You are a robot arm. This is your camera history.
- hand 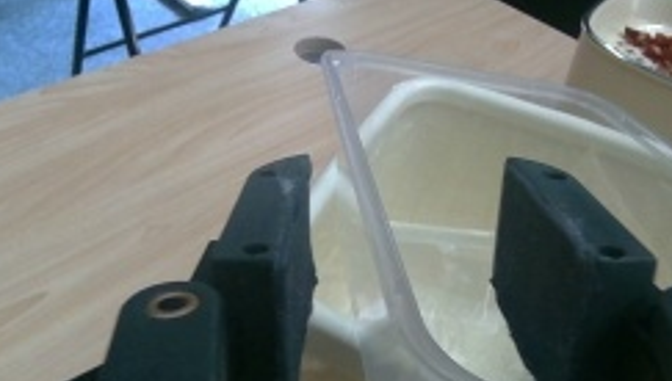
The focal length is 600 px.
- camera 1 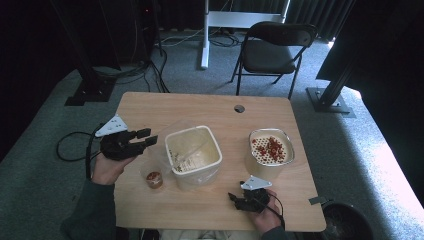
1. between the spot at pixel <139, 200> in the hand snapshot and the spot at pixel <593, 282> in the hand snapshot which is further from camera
spot at pixel <139, 200> in the hand snapshot
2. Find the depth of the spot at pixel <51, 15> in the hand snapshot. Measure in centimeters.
177.7
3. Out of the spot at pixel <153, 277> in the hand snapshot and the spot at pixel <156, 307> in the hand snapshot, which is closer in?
spot at pixel <156, 307> in the hand snapshot
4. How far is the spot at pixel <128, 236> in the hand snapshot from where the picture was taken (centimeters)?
39.3
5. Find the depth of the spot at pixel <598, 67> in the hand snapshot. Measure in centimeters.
39.2
